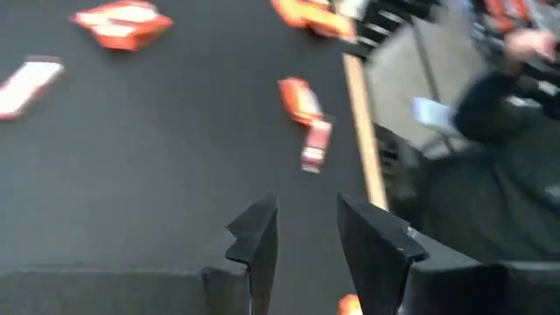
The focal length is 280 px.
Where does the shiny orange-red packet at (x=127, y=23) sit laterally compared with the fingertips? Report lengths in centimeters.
17.6cm left
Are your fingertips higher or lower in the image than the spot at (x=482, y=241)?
higher
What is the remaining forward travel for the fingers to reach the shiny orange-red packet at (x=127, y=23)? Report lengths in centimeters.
roughly 23.4cm
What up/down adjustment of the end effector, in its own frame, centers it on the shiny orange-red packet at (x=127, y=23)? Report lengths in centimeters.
9.0cm up
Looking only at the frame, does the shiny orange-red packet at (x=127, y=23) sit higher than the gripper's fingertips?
yes
